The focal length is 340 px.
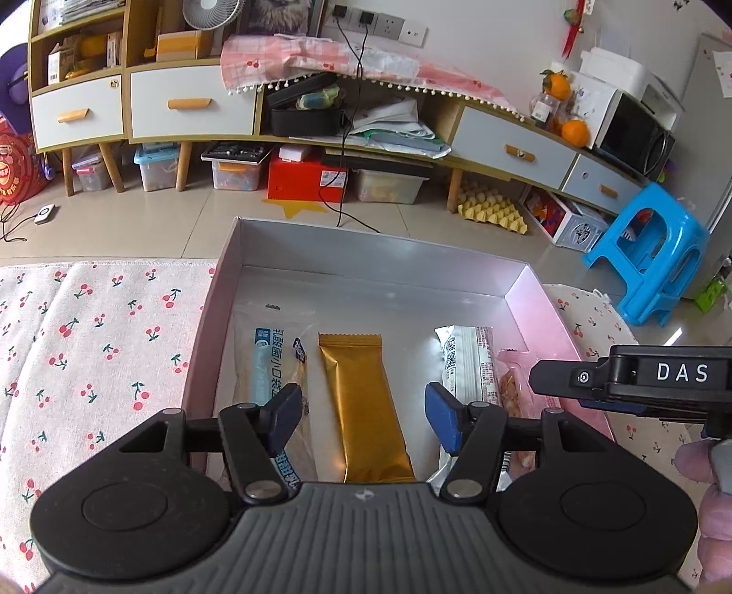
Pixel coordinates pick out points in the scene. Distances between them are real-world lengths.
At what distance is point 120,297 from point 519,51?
132.5 centimetres

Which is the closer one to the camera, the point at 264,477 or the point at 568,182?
the point at 264,477

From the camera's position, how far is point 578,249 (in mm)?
1164

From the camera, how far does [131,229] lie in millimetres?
730

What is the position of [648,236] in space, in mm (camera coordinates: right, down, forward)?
(1207, -313, 1041)

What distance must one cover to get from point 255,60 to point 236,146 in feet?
0.855

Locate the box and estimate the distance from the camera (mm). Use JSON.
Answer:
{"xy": [366, 256], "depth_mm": 258}

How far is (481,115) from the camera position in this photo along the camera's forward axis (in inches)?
31.39

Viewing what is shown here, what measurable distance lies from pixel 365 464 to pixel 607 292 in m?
1.266

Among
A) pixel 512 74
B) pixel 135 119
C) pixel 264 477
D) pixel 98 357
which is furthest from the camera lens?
pixel 512 74

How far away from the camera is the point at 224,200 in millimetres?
875

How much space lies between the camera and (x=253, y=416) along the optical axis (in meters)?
0.095

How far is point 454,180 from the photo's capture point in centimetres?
99.4

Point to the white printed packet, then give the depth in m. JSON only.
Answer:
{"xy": [471, 366], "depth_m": 0.195}

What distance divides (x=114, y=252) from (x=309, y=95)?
2.004 ft

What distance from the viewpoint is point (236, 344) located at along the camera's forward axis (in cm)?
17.7

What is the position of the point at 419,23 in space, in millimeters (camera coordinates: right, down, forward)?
(181, -920, 789)

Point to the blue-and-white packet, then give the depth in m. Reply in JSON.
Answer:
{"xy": [270, 361], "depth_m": 0.172}

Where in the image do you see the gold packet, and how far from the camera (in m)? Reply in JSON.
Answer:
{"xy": [364, 411], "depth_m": 0.181}

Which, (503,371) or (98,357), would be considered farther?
(503,371)

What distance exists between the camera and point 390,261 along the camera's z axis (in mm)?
263
